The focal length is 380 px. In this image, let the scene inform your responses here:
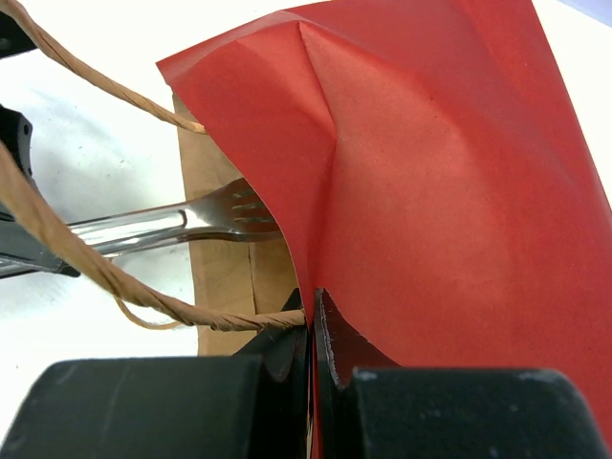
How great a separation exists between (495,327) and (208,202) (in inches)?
9.06

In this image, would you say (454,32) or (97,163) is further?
(97,163)

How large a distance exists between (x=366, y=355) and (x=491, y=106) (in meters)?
0.26

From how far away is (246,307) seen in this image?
0.30 metres

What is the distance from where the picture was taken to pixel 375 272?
0.791 feet

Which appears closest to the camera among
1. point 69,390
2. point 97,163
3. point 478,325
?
point 69,390

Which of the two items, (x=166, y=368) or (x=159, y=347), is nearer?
(x=166, y=368)

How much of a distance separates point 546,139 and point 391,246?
0.536 ft

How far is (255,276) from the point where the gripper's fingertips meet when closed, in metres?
0.17

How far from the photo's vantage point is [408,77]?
262 mm

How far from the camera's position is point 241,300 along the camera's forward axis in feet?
1.01

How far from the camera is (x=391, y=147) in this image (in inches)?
10.24

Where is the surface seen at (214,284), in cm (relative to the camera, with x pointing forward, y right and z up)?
(31.1, -8.2, -4.0)

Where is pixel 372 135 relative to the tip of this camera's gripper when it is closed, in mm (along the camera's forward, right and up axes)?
(108, 42, 87)

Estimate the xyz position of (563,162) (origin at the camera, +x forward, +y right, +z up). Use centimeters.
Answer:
(29.4, 19.8, 5.8)

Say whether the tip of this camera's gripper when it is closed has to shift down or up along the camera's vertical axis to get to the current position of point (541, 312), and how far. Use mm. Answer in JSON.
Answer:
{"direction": "down", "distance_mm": 35}

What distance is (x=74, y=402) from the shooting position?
0.104 ft

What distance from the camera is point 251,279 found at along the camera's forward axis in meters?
0.31

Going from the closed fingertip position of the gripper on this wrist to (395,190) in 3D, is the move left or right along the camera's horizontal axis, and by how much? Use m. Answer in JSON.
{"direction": "right", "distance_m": 0.057}

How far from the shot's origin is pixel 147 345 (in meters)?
0.32

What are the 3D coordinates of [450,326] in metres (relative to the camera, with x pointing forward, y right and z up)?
(0.244, 0.089, -0.059)

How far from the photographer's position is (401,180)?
0.26 m

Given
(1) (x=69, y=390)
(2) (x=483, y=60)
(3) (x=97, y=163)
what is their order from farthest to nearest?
(3) (x=97, y=163)
(2) (x=483, y=60)
(1) (x=69, y=390)

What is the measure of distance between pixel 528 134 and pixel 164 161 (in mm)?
312

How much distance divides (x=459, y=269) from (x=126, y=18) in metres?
0.41

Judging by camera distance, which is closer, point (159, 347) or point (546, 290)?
point (546, 290)

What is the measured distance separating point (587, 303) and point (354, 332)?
0.25 meters
